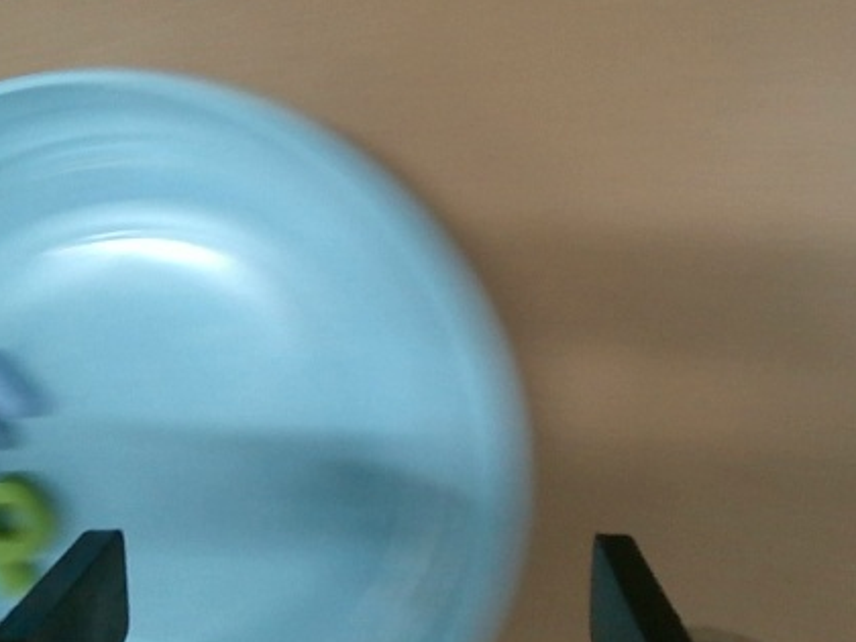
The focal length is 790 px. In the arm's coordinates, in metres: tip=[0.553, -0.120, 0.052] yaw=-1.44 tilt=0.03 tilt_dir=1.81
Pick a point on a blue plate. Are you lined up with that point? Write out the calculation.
Blue plate: pixel (259, 347)
Spot straight below the gripper: (375, 493)
Gap right in the image ~ -0.030 m
Gap up in the image ~ 0.040 m
Image right, in the arm's axes = (cos(yaw), sin(yaw)) = (cos(-1.44), sin(-1.44)) = (0.130, -0.991)
Image up, in the arm's axes = (-sin(yaw), cos(yaw)) = (0.991, 0.130)
Move = gap right * image right + gap up * image up = -0.030 * (0.130, -0.991) + 0.040 * (0.991, 0.130) = (0.036, 0.035) m
Goal = tip + move = (0.553, -0.120) + (0.036, 0.035) = (0.589, -0.085) m
Length of the move = sqrt(0.036**2 + 0.035**2) = 0.050 m
Lined up (within 0.02 m)? 0.050 >= 0.02, so no
